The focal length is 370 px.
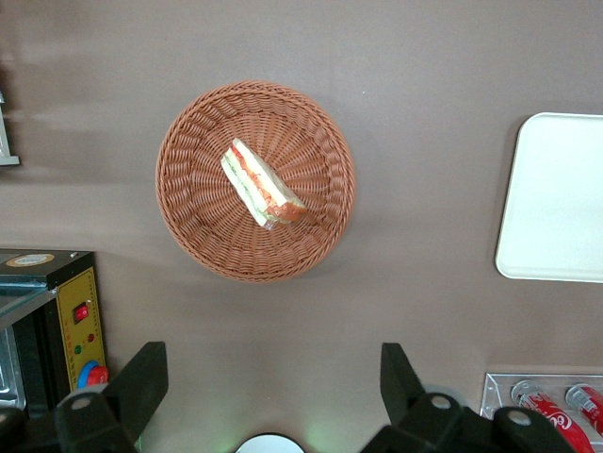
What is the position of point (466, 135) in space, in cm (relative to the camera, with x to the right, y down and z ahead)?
(25.1, -14.8, 56.1)

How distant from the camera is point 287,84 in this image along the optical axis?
0.548 metres

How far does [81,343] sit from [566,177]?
80.7 centimetres

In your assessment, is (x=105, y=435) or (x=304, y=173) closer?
(x=105, y=435)

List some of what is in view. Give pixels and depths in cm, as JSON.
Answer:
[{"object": "basket", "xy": [189, 217], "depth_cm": 57.7}]

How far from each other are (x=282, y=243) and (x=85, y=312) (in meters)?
0.336

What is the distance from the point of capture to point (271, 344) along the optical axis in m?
0.656

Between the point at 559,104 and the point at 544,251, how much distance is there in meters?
0.230

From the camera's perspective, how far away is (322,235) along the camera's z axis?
562mm

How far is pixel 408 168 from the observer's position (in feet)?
1.888

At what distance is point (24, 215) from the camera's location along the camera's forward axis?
60.5cm

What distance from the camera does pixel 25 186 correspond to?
593 mm

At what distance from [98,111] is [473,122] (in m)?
0.578

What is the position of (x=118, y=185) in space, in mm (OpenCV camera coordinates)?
(-301, -74, 589)

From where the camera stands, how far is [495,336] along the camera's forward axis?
0.642 m

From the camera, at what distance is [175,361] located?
0.668 meters

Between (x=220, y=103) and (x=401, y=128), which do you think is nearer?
(x=220, y=103)

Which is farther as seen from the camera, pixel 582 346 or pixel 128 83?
pixel 582 346
